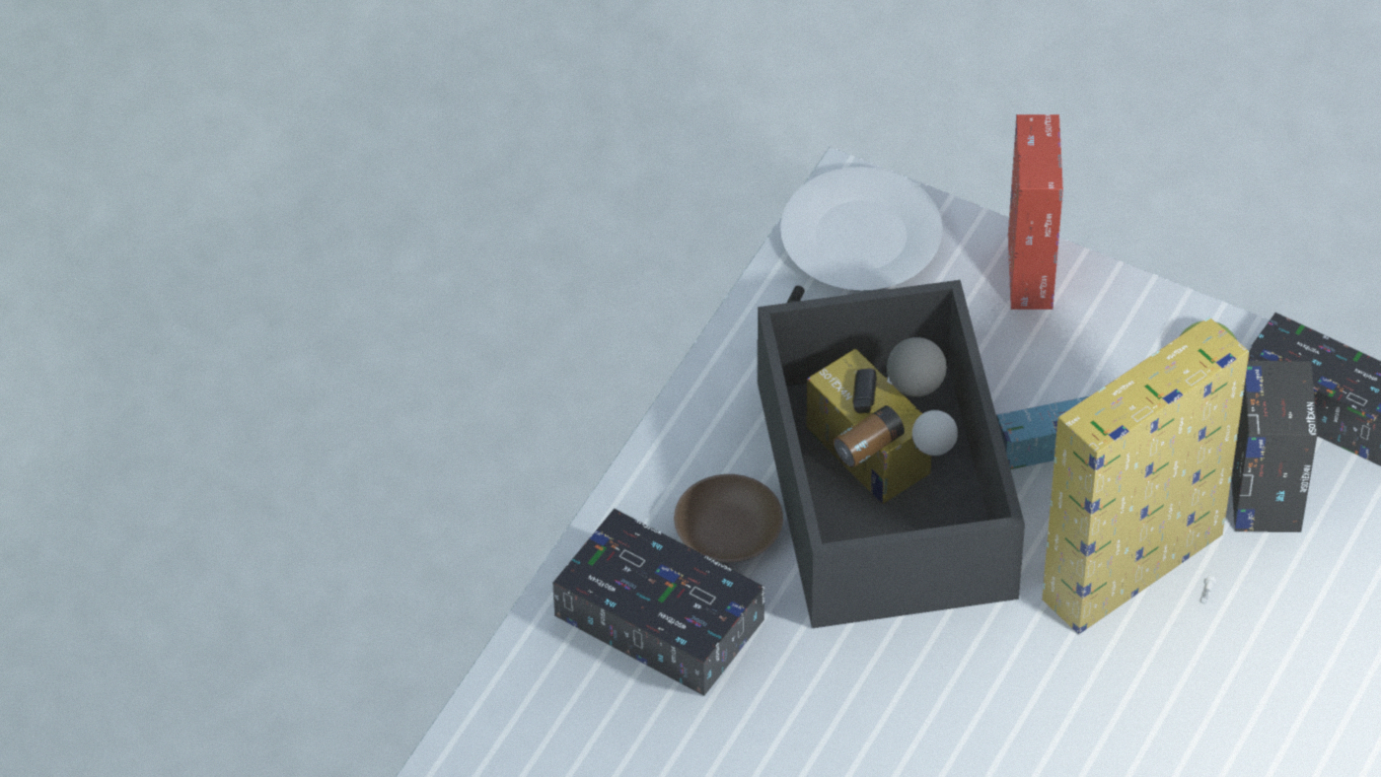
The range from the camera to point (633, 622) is 13.4 ft.
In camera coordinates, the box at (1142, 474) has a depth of 13.2 ft.
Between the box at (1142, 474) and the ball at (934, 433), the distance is 0.8 ft.
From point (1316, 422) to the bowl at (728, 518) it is 1.9 ft.
